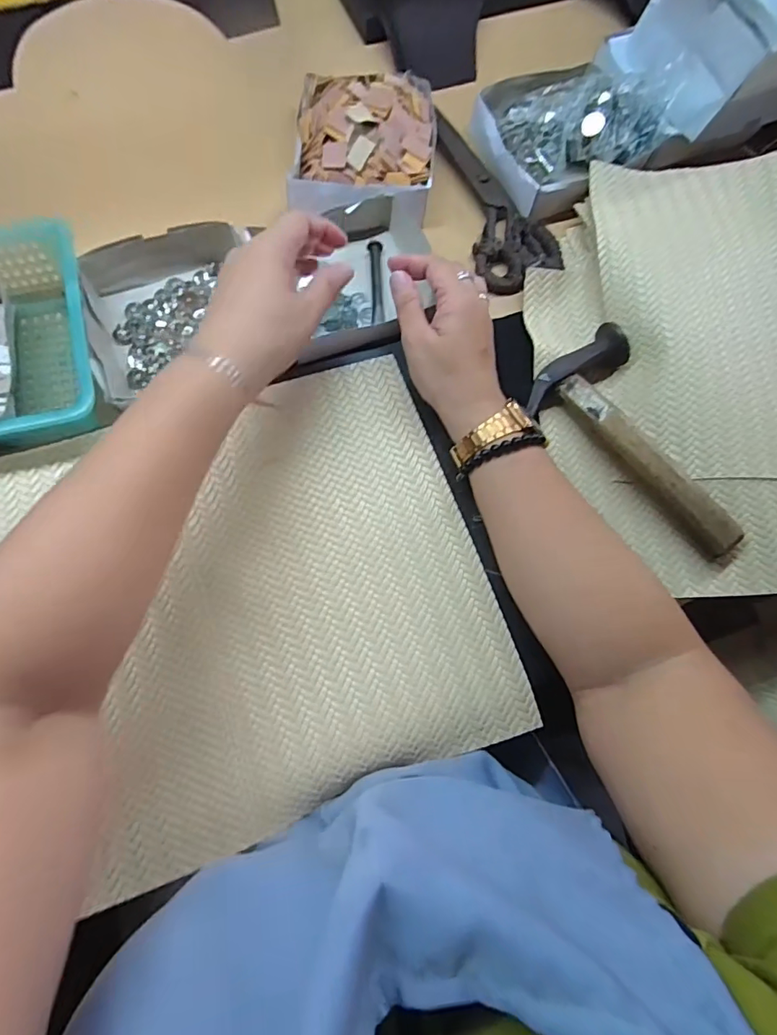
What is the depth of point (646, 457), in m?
0.382
